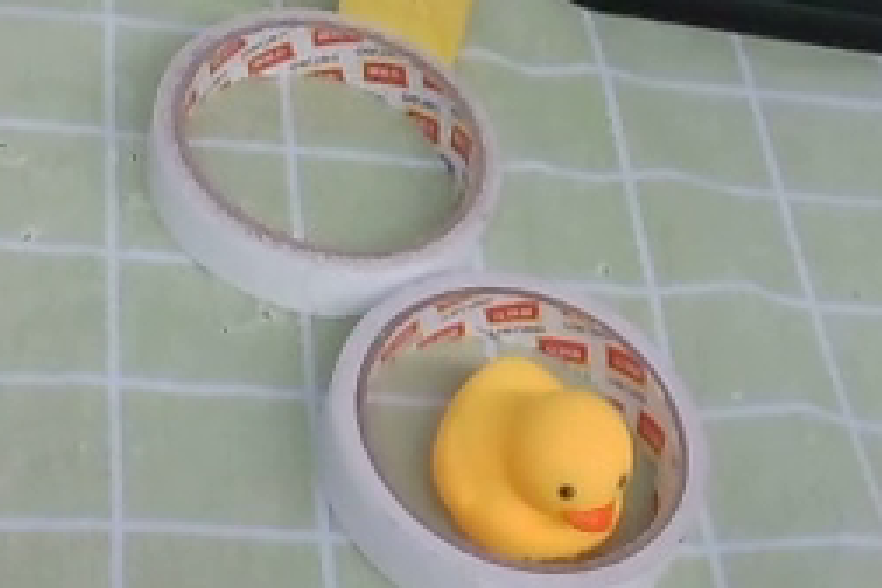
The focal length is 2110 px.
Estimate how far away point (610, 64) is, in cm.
62.3
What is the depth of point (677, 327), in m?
0.56
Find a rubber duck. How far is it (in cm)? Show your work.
Pixel: (519, 456)
Opposite edges: (441, 421), (622, 512)
Apparent size = sqrt((622 - 441)**2 + (512 - 421)**2) = 203 px
Physical size ~ 4.9 cm
Distance from the camera = focal length * physical size / apparent size = 2110 * 4.9 / 203 = 50.9 cm
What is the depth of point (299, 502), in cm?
49.5
